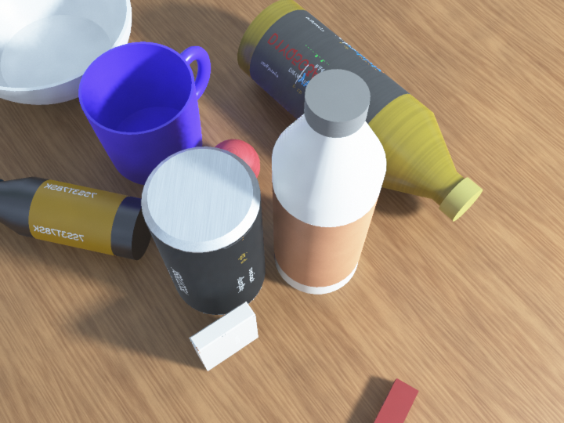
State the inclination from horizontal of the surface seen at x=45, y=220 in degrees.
41°.
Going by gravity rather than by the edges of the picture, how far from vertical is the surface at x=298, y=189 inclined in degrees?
26°.
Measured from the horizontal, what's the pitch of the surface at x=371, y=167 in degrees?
65°.
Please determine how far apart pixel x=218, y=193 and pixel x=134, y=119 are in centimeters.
19.5 cm.
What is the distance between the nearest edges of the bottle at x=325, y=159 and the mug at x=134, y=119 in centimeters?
8.6 cm.
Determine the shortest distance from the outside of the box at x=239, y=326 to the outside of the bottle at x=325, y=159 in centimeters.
4.1 cm.
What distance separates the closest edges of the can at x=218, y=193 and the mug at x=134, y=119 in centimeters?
4.9 cm.
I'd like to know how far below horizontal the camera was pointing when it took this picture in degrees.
64°.
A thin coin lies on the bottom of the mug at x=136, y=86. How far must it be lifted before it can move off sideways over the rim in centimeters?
7.2 cm.
